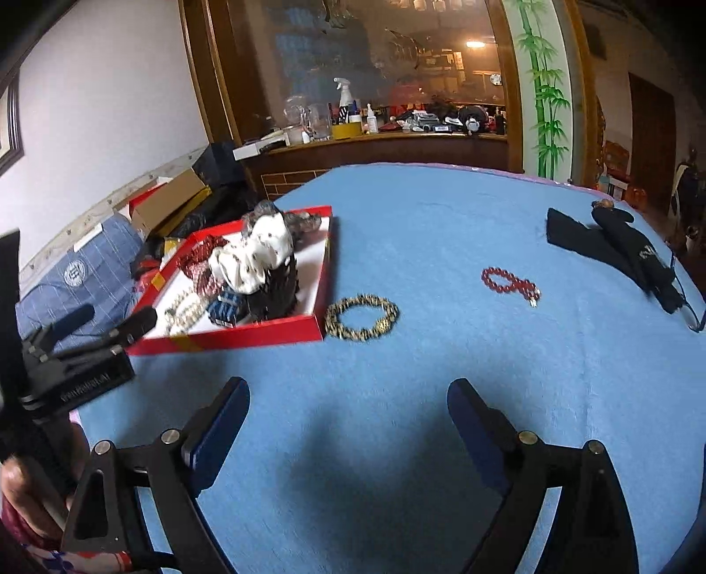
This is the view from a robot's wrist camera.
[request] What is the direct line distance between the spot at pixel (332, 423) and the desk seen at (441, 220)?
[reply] That's roughly 32.4 cm.
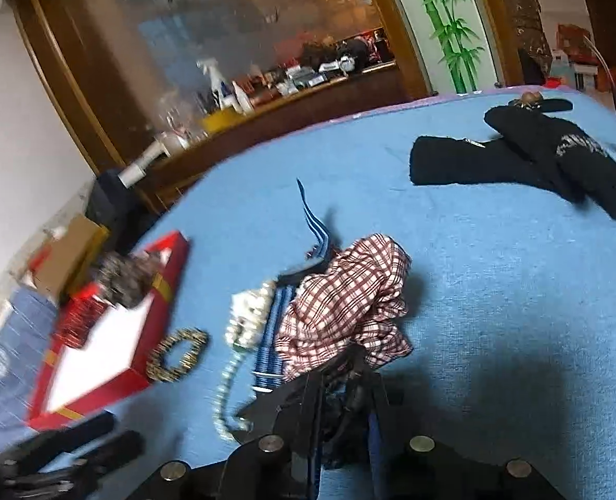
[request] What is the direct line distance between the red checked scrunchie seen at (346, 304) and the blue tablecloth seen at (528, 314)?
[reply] That's roughly 11.0 cm.
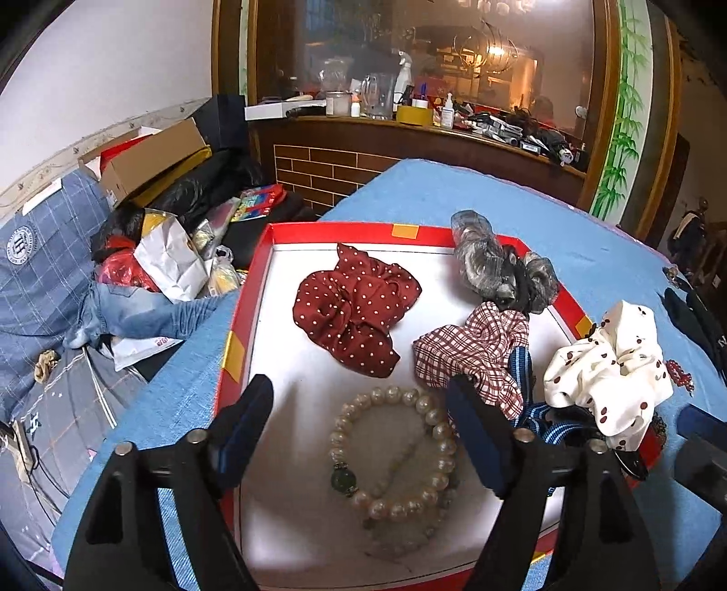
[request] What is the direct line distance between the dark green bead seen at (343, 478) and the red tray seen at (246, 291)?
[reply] That's roughly 12.9 cm.
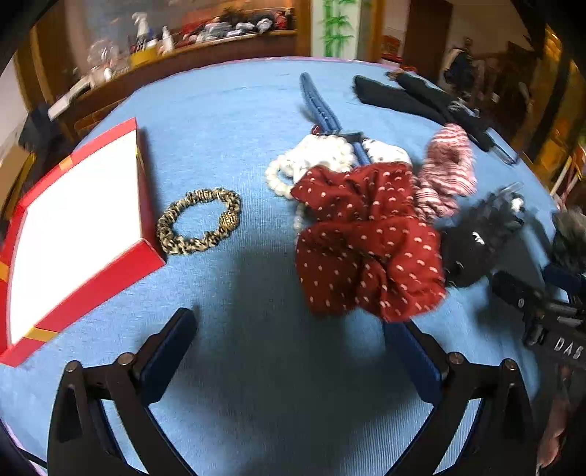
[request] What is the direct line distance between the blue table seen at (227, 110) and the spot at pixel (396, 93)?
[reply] That's roughly 25.6 cm.
